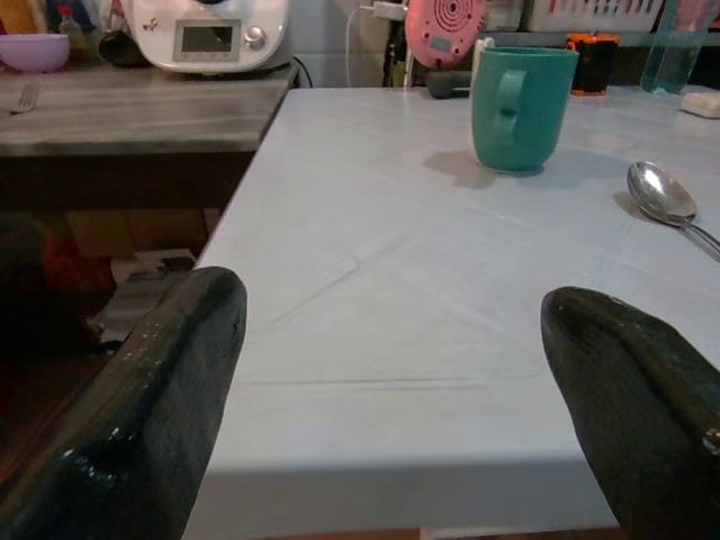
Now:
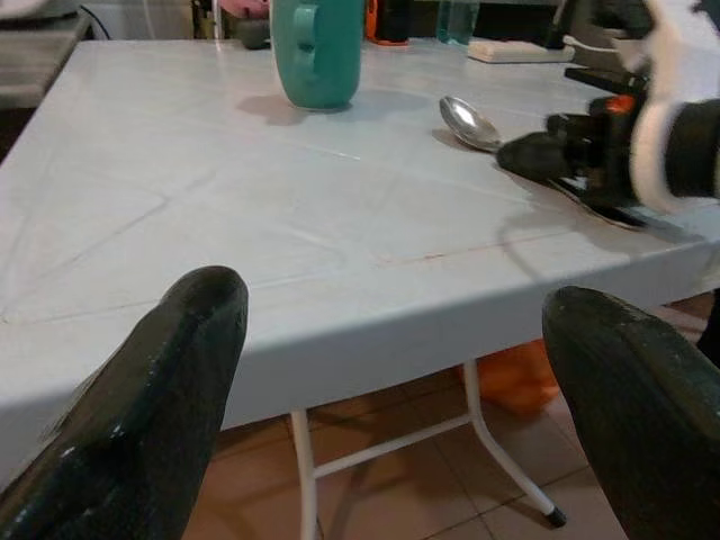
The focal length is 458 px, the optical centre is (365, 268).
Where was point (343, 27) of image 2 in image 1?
[548, 92]
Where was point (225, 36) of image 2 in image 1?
[413, 84]
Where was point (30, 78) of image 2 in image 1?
[251, 125]
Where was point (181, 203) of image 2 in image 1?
[371, 270]
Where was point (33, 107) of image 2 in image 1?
[251, 152]
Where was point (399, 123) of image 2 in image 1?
[598, 193]
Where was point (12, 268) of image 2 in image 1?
hidden
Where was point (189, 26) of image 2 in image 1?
[379, 72]
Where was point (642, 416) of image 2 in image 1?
on the gripper
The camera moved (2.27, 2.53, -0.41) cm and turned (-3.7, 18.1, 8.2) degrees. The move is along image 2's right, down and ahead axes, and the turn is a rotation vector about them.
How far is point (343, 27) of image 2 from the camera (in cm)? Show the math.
Same point in image 1: (548, 92)
Lens distortion: small
With the camera's turn undone = (548, 92) rotated by (3.7, -18.1, -8.2) degrees = (370, 56)
Shift in y = 56 - 27 = 29 px
Pixels from centre = 56 - 268 = -212 px
Depth = (focal length * move down - pixels from centre * move ahead) / shift = (458 * 2.53 - (-212) * (-0.41)) / 29 = (1158.74 - 86.92) / 29 = 1071.82 / 29 = 37.0 cm
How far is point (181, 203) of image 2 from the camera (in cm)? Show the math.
Same point in image 1: (371, 270)
Lens distortion: small
With the camera's turn undone = (371, 270) rotated by (3.7, -18.1, -8.2) degrees = (220, 249)
Shift in y = 249 - 203 = 46 px
Pixels from centre = 249 - 268 = -19 px
Depth = (focal length * move down - pixels from centre * move ahead) / shift = (458 * 2.53 - (-19) * (-0.41)) / 46 = (1158.74 - 7.79) / 46 = 1150.95 / 46 = 25.0 cm
